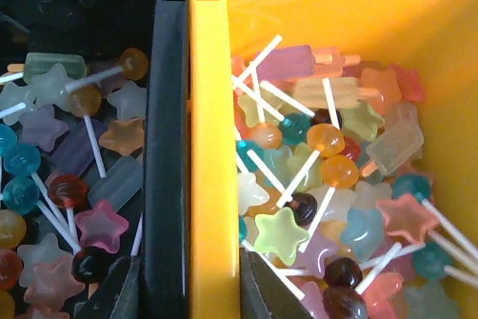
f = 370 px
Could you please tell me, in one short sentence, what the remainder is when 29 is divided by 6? The remainder is 5.
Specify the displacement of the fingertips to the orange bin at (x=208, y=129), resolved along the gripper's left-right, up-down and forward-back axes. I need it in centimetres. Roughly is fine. 0 centimeters to the right, 4 centimeters up, 1 centimeter forward
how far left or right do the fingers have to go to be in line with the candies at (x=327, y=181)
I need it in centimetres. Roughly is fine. 6 centimeters to the right
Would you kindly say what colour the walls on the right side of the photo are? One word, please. Yellow
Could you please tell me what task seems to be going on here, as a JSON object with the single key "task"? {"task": "picking or moving small candy-like pieces between two bins"}
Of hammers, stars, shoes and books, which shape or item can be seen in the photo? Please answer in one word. Stars
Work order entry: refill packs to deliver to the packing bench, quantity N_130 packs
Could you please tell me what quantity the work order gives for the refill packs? N_130 packs
